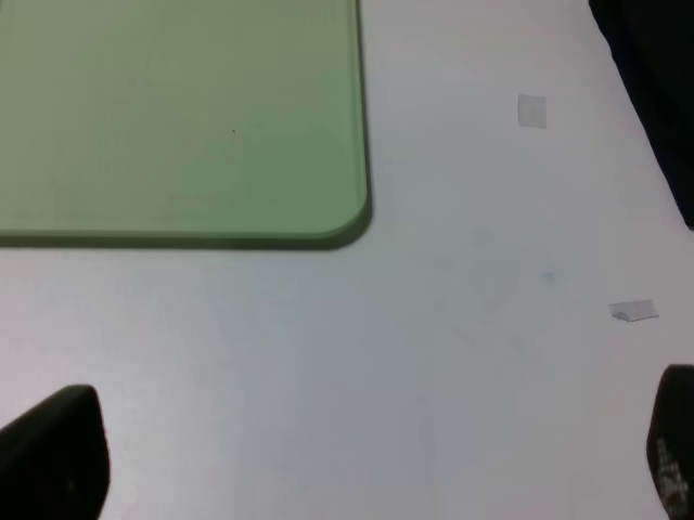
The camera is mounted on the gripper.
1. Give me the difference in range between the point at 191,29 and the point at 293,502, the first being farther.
14.6 cm
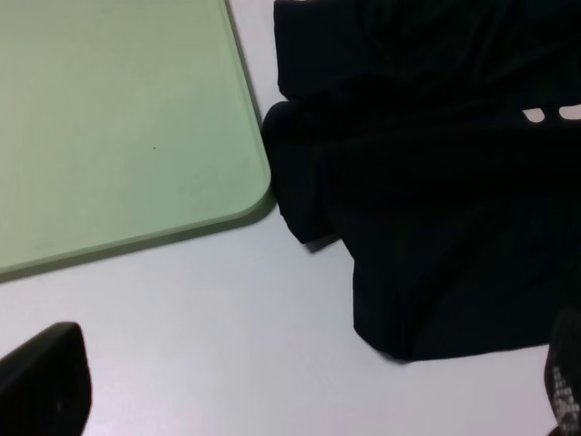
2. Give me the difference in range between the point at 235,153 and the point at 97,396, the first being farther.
9.0 cm
